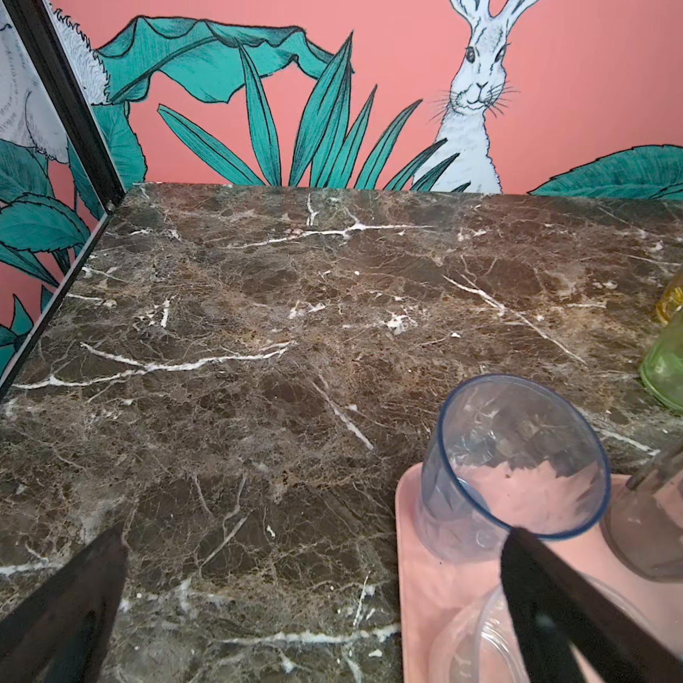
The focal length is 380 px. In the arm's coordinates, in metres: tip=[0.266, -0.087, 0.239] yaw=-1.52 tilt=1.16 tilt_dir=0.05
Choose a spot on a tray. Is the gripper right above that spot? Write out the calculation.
Tray: at (416, 568)
Spot straight below the gripper: (304, 630)
Gap right in the image ≈ 0.085 m
Gap up in the image ≈ 0.034 m
Image right, in the arm's axes = (cos(yaw), sin(yaw)) = (cos(-1.52), sin(-1.52)) = (0.051, -0.999)
Image up, in the arm's axes = (-sin(yaw), cos(yaw)) = (0.999, 0.051)
Move = gap right * image right + gap up * image up = 0.085 * (0.051, -0.999) + 0.034 * (0.999, 0.051) = (0.038, -0.083) m
New position = tip + move = (0.266, -0.087) + (0.038, -0.083) = (0.304, -0.170) m
Distance to move = sqrt(0.038^2 + (-0.083)^2) = 0.091 m
Lined up (within 0.02 m)? 0.091 >= 0.02, so no
